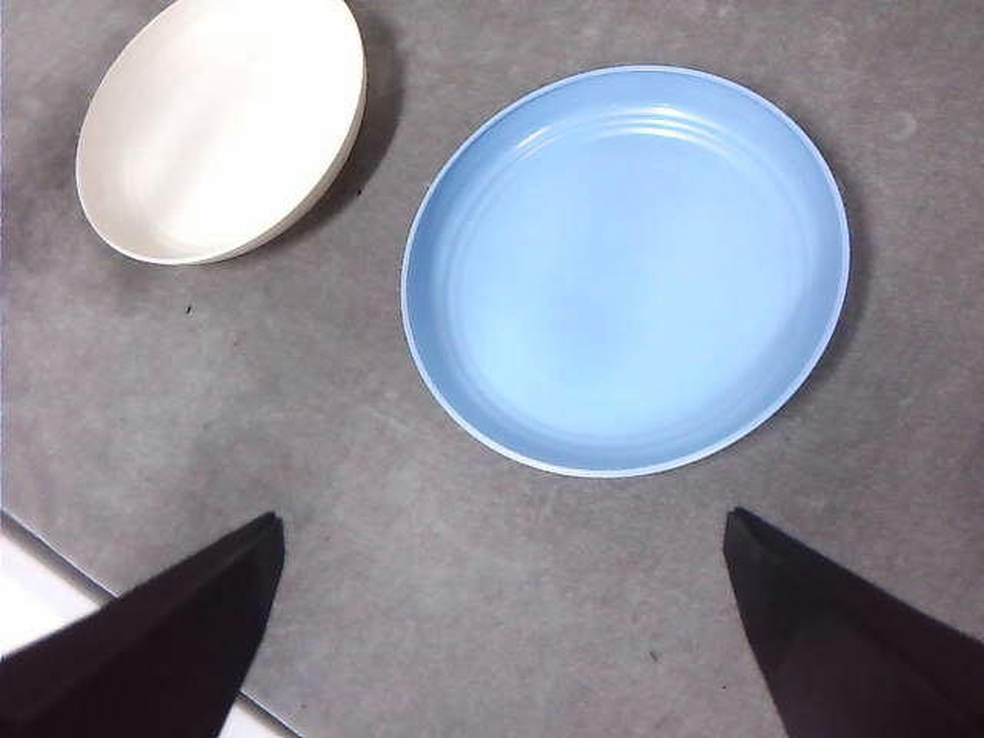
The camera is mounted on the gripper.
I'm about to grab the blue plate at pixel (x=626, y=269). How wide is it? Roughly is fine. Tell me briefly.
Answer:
20 cm
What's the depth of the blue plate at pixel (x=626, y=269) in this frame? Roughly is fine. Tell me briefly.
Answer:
The depth is 33 cm.
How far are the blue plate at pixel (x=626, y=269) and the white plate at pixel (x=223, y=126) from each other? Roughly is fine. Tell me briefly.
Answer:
Close to 27 cm.
